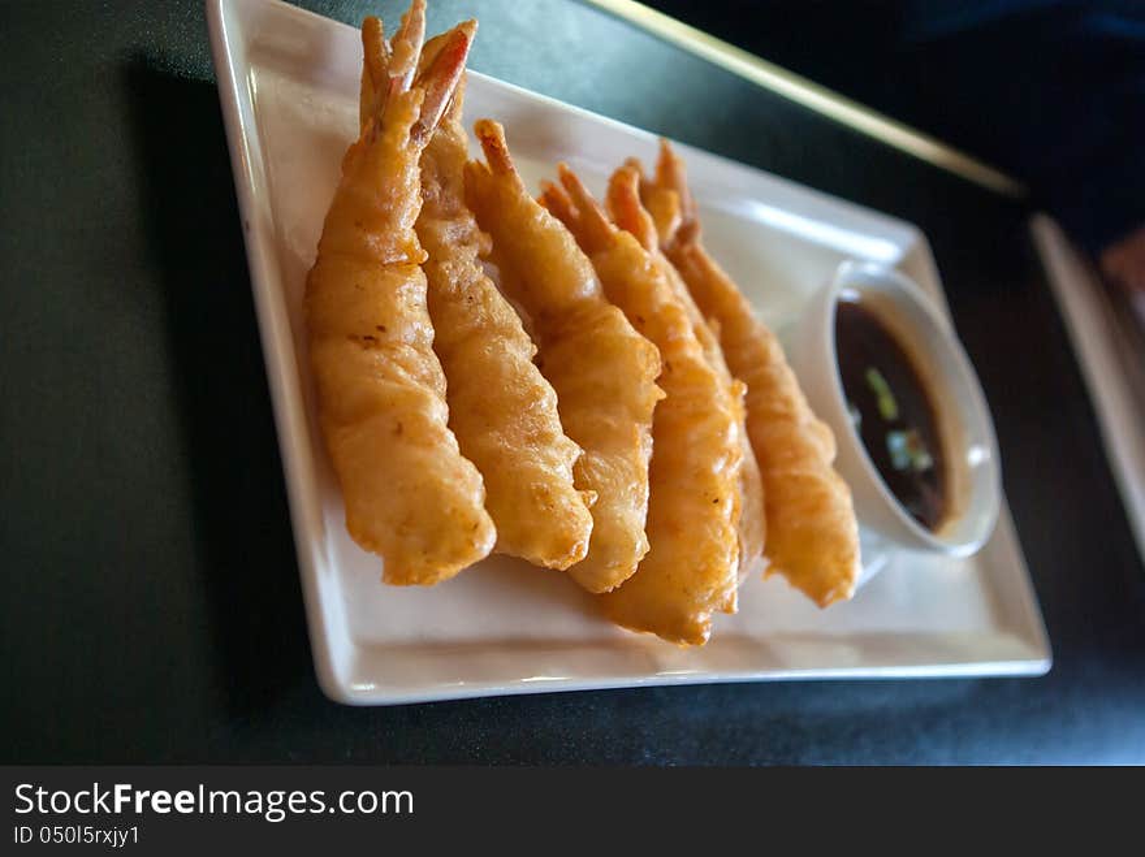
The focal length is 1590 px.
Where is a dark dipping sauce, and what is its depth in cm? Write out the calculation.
Position in the image: (893, 414)
Endpoints: (846, 299), (937, 528)
Apparent span = sqrt((937 - 846)^2 + (528 - 299)^2) = 246 px
Actual span: about 7.2 cm
Distance from the camera = focal length * actual span / apparent span = 1590 * 7.2 / 246 = 46.5 cm
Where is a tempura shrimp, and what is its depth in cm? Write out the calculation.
Position in the image: (495, 371)
Endpoints: (428, 43), (549, 566)
Apparent span = sqrt((549 - 428)^2 + (566 - 43)^2) = 537 px
Actual span: about 10.8 cm
Distance from the camera = focal length * actual span / apparent span = 1590 * 10.8 / 537 = 32.0 cm
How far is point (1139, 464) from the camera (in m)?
0.602
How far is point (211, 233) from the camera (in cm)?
33.4
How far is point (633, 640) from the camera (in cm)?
36.0
